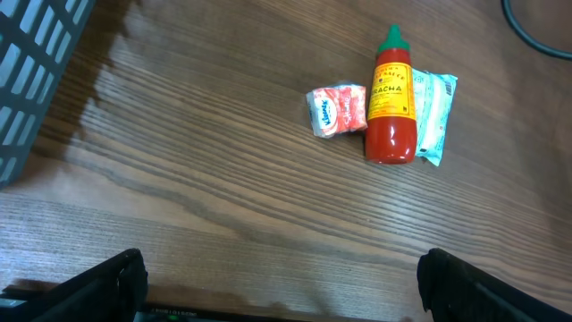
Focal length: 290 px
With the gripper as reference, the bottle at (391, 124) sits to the right.
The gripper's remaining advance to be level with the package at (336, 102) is 26.2 cm.
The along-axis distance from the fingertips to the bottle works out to 24.9 cm.
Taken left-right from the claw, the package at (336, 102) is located 5.8 cm right.
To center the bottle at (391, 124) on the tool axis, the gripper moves 12.2 cm right and 3.7 cm down.
